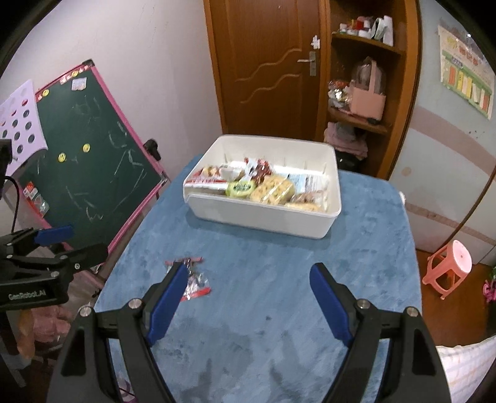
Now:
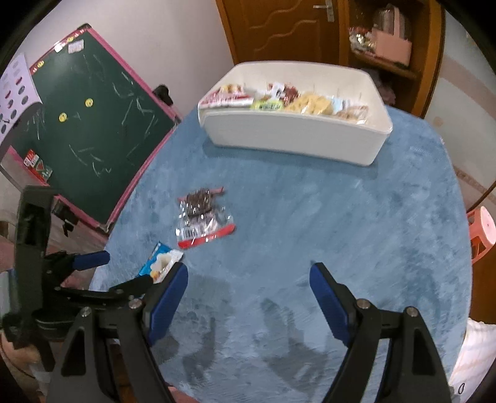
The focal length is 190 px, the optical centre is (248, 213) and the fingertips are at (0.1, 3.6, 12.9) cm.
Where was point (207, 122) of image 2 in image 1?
[190, 200]
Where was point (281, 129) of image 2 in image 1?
[249, 213]
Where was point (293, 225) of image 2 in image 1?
[254, 289]
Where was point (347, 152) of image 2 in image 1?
[302, 230]
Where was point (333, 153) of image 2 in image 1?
[291, 230]
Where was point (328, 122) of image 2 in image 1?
[285, 211]
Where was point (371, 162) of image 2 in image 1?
[324, 236]
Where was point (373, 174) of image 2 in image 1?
[325, 245]
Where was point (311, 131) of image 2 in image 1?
[272, 216]
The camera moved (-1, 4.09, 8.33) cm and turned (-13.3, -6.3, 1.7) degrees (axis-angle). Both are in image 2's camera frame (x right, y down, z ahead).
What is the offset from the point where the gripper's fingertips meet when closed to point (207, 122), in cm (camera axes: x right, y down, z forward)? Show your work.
Match in image 1: (190, 200)
Lens distortion: too large to triangulate
Depth ≈ 27.9 cm
Right of the camera ≈ -6.7 cm
Down from the camera ≈ -14.9 cm
From the fingertips = (right, down, depth) - fingertips = (-6.7, -14.9, 27.9) - (0.1, 3.6, 12.9) = (-6.8, -18.5, 15.0) cm
Between the fingers? no
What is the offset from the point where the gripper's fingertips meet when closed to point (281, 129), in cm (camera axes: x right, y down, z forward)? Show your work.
Match in image 1: (249, 213)
Lens distortion: too large to triangulate
Depth ≈ 25.5 cm
Right of the camera ≈ 4.9 cm
Down from the camera ≈ -12.3 cm
From the fingertips = (right, down, depth) - fingertips = (4.9, -12.3, 25.5) - (0.1, 3.6, 12.9) = (4.8, -15.9, 12.6) cm
Between the fingers? no
